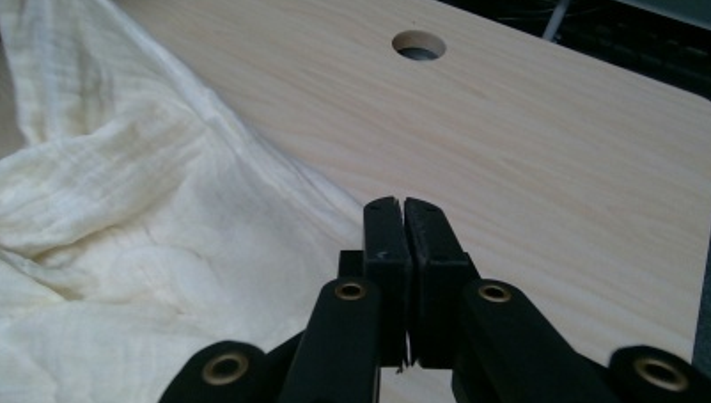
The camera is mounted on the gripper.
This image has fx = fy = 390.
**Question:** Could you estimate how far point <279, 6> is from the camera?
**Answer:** ~15.1 inches

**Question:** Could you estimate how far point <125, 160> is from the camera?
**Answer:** ~10.3 inches

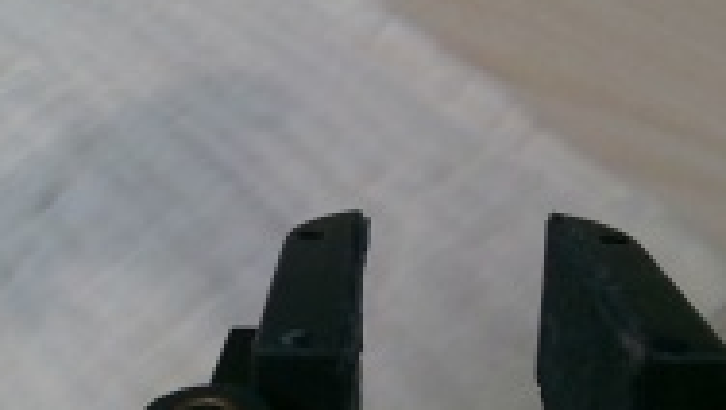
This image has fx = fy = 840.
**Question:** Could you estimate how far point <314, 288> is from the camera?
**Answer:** ~3.3 inches

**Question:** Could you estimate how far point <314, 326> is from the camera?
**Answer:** ~3.0 inches

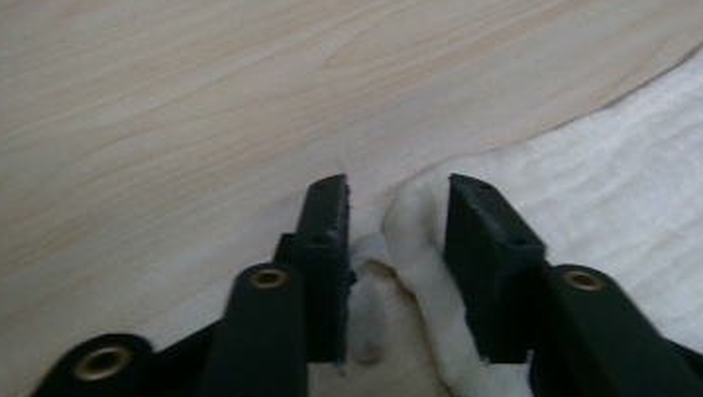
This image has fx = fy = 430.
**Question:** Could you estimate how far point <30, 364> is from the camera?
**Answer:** ~4.2 inches

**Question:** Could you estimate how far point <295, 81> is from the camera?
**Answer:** ~5.4 inches

